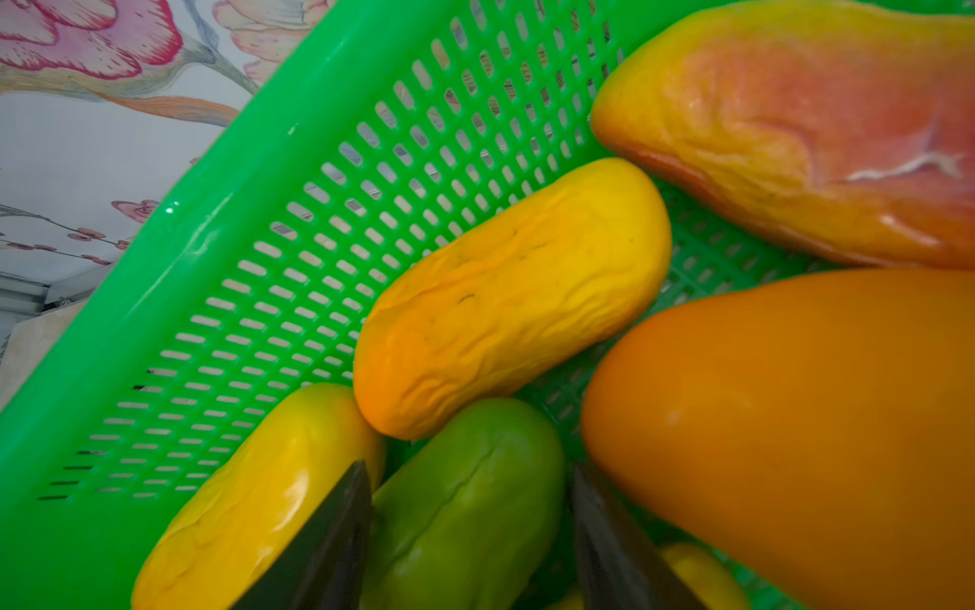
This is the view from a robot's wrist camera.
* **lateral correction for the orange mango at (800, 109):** right
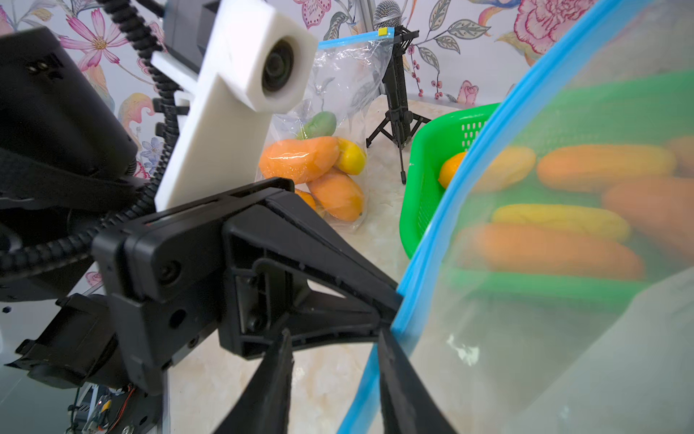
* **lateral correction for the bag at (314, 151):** left
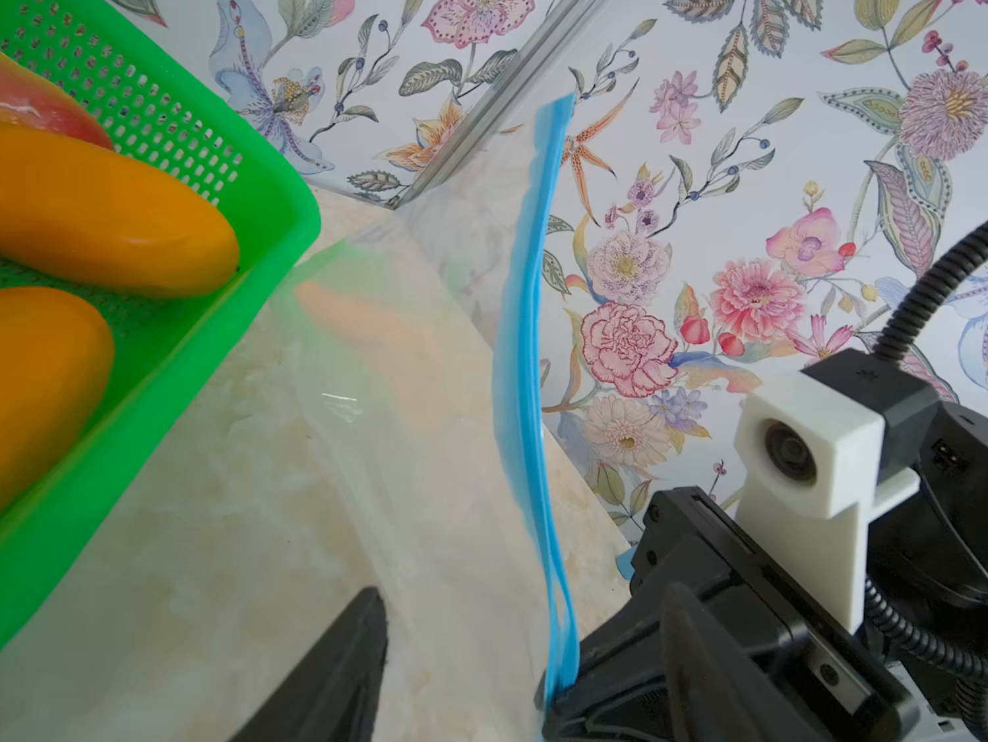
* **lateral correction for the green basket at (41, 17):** left
